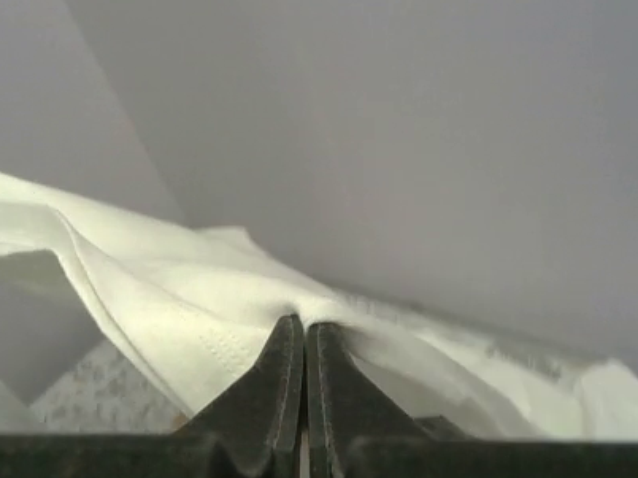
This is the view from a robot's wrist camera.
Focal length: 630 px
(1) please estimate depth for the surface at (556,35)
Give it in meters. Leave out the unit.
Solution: 0.444
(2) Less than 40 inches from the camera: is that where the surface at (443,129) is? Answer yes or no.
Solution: Yes.
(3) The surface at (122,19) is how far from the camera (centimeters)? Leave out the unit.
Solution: 77.4
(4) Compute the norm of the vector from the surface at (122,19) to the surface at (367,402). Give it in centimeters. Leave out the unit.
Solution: 78.5
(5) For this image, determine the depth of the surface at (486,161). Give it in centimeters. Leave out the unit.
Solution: 55.3
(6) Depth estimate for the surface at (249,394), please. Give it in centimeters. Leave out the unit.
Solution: 9.5
